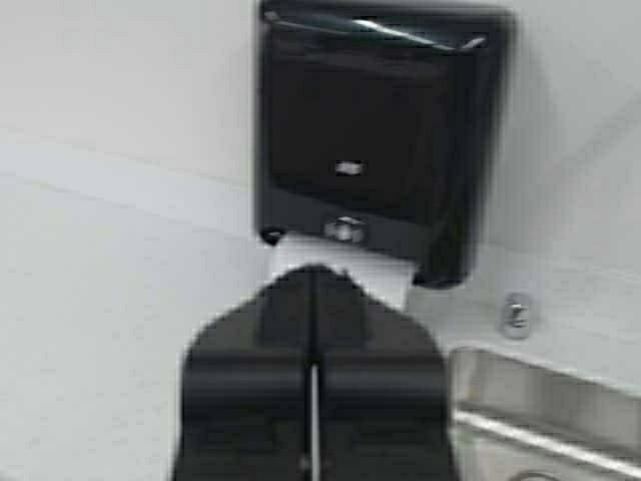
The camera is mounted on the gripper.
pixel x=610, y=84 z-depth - 0.799 m
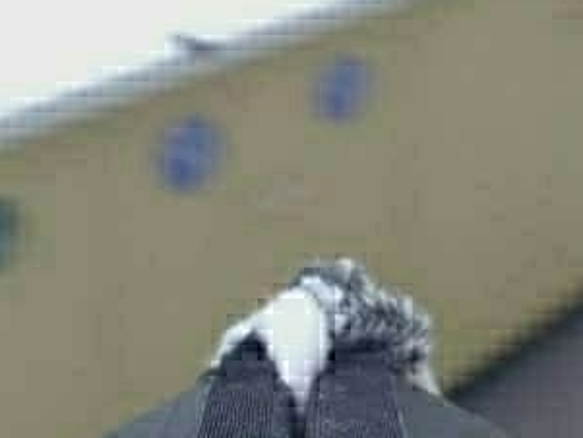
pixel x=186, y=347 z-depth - 1.556 m
